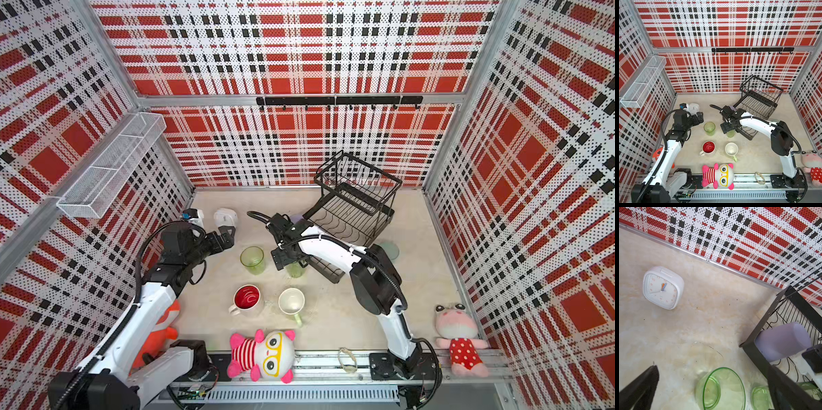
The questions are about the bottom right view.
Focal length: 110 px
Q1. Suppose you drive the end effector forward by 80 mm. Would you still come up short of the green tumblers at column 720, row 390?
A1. Yes

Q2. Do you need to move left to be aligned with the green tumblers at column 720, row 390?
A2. No

